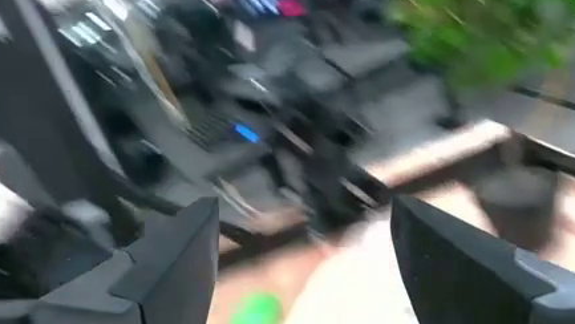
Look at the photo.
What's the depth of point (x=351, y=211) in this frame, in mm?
753 millimeters

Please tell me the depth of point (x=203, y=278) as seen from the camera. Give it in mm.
89 millimeters

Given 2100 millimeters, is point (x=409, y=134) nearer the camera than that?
No

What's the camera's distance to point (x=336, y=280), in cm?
64.8 centimeters

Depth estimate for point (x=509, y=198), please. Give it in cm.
56.4 centimeters

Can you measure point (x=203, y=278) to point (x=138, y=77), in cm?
353.0 centimeters

